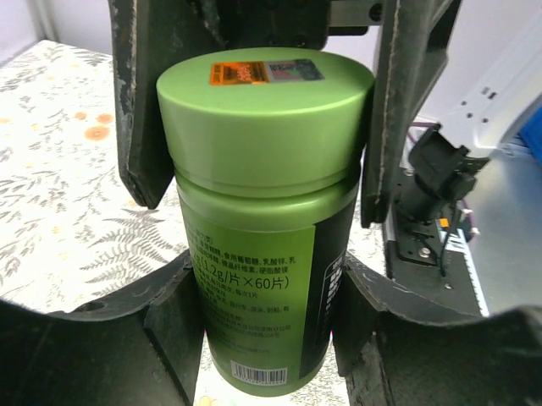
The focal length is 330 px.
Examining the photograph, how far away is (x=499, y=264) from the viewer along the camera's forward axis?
49.3cm

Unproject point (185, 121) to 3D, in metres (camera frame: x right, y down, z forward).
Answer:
(-0.017, -0.017, 0.065)

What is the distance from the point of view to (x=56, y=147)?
1.617 ft

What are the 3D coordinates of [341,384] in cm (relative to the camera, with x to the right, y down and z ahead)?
(7.3, 18.9, 34.6)

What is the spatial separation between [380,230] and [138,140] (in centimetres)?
47.0

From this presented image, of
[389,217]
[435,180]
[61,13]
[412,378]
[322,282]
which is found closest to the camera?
[412,378]

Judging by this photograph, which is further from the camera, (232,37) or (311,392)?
(311,392)

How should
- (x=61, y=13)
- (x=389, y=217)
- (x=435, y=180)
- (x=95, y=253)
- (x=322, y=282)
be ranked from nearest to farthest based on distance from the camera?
1. (x=322, y=282)
2. (x=95, y=253)
3. (x=435, y=180)
4. (x=389, y=217)
5. (x=61, y=13)

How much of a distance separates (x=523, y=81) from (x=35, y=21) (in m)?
0.87

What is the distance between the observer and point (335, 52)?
0.67 metres

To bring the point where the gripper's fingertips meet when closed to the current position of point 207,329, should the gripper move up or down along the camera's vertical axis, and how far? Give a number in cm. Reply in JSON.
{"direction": "down", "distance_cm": 2.3}

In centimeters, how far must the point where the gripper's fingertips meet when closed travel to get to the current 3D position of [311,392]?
25.7

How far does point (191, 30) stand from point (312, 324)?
0.09 metres

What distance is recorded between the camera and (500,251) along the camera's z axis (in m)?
0.51

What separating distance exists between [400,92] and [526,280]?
56.0 centimetres

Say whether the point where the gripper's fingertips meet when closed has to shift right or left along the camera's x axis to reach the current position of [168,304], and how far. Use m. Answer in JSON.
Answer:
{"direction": "left", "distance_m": 0.025}

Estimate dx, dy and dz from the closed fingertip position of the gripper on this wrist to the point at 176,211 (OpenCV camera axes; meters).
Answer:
(-0.130, -0.012, 0.305)

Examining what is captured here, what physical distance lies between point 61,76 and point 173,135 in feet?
2.28

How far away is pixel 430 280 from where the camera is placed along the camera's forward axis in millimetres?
449

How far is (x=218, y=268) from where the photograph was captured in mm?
86

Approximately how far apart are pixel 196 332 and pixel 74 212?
38.7cm

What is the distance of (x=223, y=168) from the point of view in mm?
66

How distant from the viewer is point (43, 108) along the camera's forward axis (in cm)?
54.4

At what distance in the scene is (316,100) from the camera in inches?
2.46

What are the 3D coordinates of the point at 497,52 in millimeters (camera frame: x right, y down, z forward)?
(436, -297, 632)

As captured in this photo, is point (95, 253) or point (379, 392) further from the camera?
point (95, 253)

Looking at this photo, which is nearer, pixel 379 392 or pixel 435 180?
pixel 379 392
